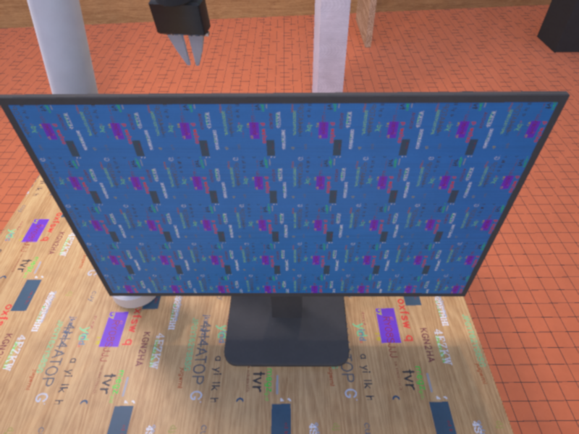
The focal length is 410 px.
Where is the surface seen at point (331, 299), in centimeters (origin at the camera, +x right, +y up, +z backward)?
(8.0, -16.0, -78.9)

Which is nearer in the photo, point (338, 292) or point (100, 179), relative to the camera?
point (100, 179)

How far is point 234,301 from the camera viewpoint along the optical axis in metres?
0.79

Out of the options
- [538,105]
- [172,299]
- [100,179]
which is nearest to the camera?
[538,105]

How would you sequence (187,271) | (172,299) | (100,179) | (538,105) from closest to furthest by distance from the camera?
(538,105)
(100,179)
(187,271)
(172,299)

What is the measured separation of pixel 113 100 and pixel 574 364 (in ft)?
5.17

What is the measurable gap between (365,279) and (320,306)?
6.03 inches

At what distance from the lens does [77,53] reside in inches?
20.45

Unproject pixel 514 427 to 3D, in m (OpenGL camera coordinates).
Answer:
(0.671, -0.626, -1.219)

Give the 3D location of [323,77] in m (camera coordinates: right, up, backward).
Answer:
(0.174, 0.710, -2.076)

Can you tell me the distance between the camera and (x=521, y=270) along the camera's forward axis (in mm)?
1621

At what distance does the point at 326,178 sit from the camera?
1.669 ft

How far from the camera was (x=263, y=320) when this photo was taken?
0.76 meters

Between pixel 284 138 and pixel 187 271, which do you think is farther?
pixel 187 271

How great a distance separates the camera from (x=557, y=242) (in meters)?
1.72

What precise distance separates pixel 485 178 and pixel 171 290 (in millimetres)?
504

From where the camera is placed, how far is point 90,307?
794 mm

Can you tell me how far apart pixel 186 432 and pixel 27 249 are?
557 mm

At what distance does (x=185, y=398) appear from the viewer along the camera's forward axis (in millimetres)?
671

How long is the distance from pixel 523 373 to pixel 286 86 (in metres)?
2.08

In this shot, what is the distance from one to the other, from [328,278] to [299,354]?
0.517 feet

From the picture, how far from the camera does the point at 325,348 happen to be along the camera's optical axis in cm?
71.9

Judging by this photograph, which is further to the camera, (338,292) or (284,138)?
(338,292)
